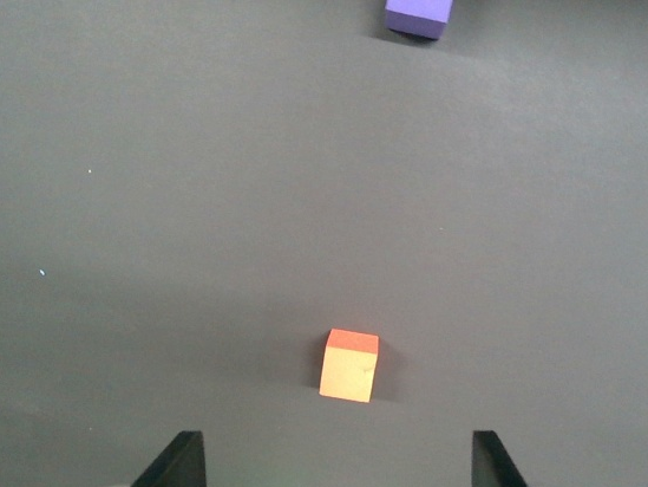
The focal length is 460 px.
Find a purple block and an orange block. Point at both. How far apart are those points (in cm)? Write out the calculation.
Purple block: at (423, 18), depth ≈ 44.0 cm
Orange block: at (349, 361), depth ≈ 52.4 cm
Offset in the image plane ≈ 35.3 cm
Depth offset = 52.4 - 44.0 = 8.4 cm
Straight-line distance = √(offset in the image plane² + depth offset²) = √(35.3² + 8.4²) = 36.3 cm
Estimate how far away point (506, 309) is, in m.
0.561
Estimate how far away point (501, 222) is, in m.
0.537
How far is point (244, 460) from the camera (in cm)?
62.8
